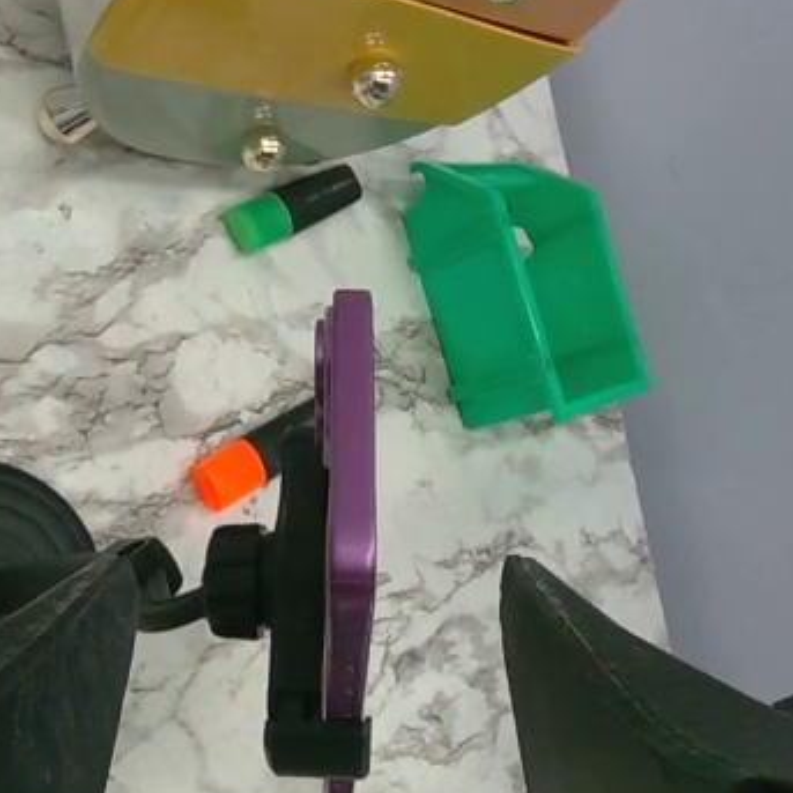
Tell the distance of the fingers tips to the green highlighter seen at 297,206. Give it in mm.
394 millimeters.
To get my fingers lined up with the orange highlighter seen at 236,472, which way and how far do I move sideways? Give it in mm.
Left 54 millimeters.
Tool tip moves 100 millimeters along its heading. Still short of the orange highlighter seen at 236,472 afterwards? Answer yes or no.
Yes.
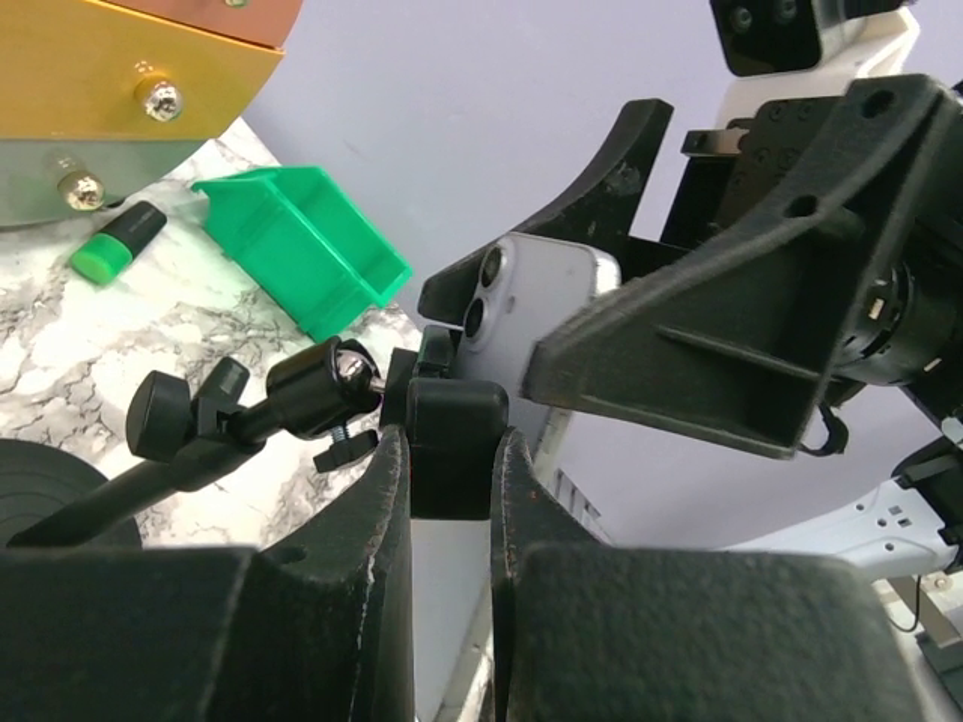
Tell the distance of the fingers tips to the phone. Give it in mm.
51 millimeters.
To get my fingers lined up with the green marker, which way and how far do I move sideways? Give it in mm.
Left 243 millimeters.
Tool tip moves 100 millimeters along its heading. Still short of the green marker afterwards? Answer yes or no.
Yes.
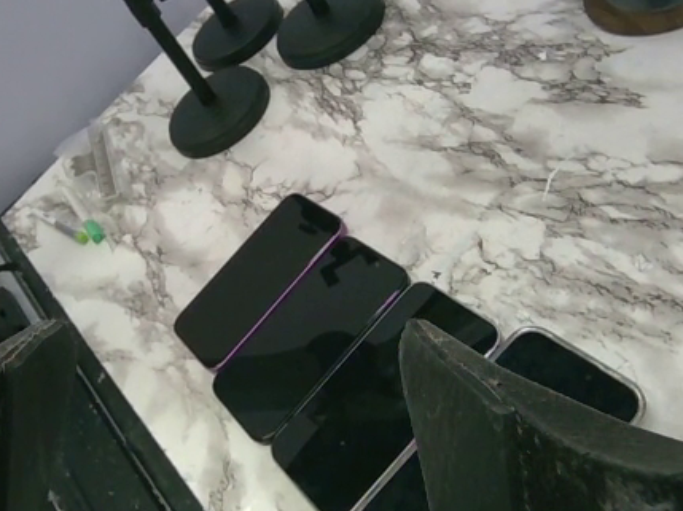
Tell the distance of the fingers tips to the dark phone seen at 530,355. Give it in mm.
243 millimeters.
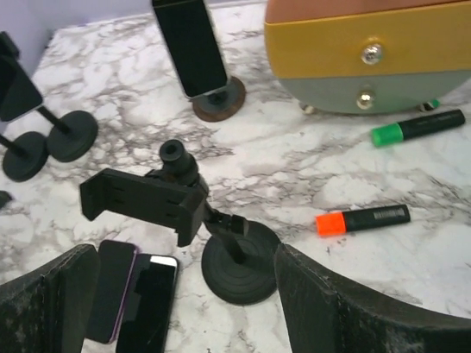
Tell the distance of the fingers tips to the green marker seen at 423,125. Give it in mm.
421 millimeters.
